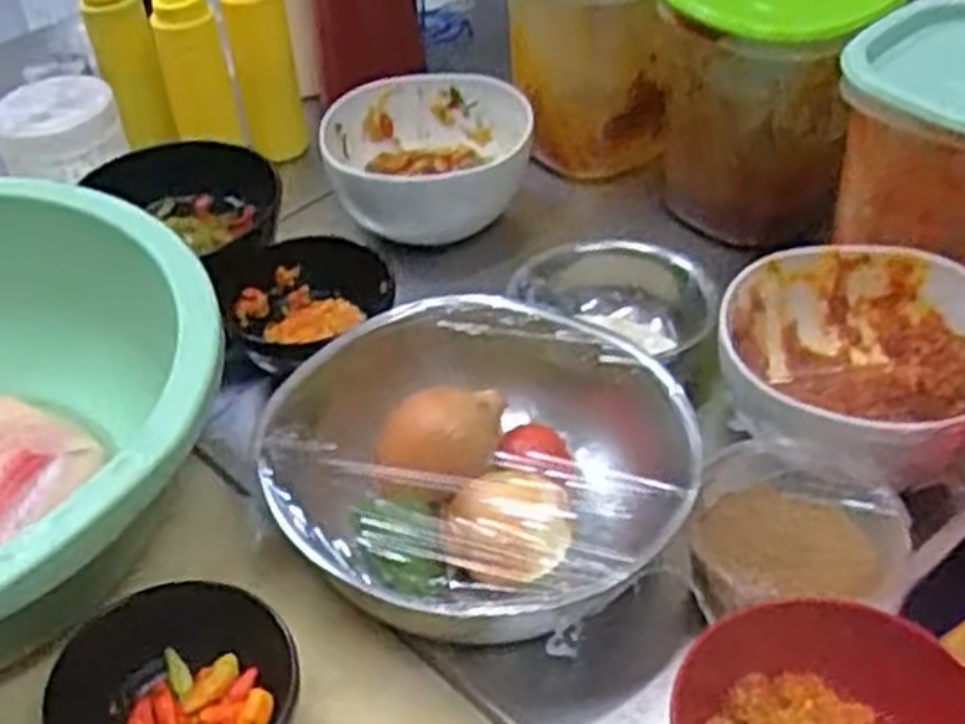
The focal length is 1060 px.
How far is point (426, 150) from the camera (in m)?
0.749
